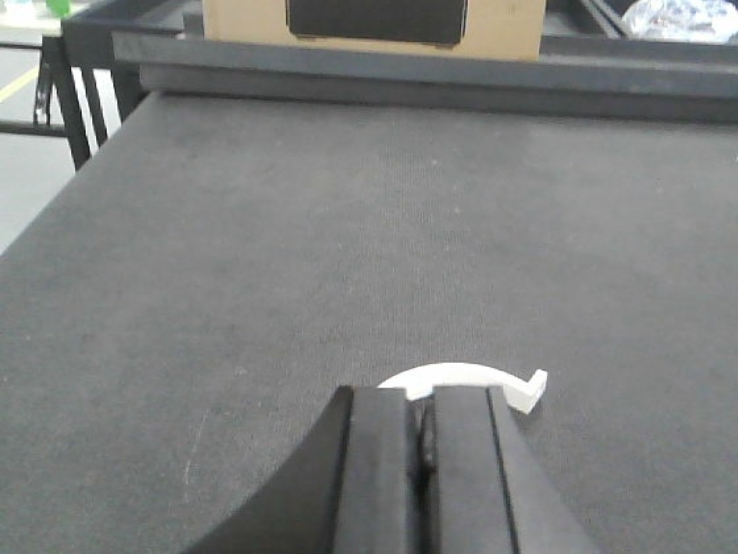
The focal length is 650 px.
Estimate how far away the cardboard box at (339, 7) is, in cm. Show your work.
True size ~ 46.1 cm
Edge pixels: (203, 7), (543, 7)
Size in pixels = 543 - 203 = 340 px
Depth = focal length * true size / size in pixels = 650 * 46.1 / 340 = 88.1 cm
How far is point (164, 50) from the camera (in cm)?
90.0
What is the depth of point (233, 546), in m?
0.07
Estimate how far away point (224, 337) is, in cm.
52.3
